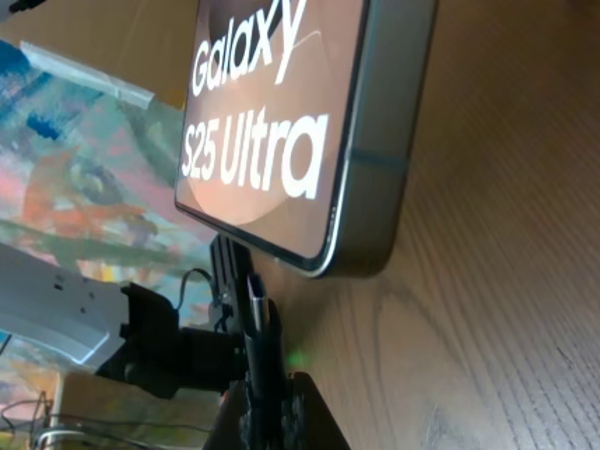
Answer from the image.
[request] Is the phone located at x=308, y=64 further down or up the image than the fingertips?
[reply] up
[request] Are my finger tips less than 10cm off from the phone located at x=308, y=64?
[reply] yes
